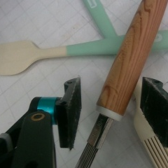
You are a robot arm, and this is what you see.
Which is more close to camera, the spot at <59, 87> or the spot at <77, 157>? The spot at <77, 157>.
Okay, the mint-handled spatulas located at <101, 47> versus the spot at <57, 73>: which one's closer to the camera? The mint-handled spatulas located at <101, 47>.
Need depth of the spot at <35, 92> from the camera. 157 mm.
Distance of the spot at <9, 77> from camera < 74 mm? True or false? False.
Depth estimate for the spot at <42, 17>, please. 184 mm.
Give an estimate of the distance between the mint-handled spatulas located at <101, 47> and the spot at <42, 17>. 96 mm.
What distance is the spot at <113, 24> from the camera at? 148 mm.
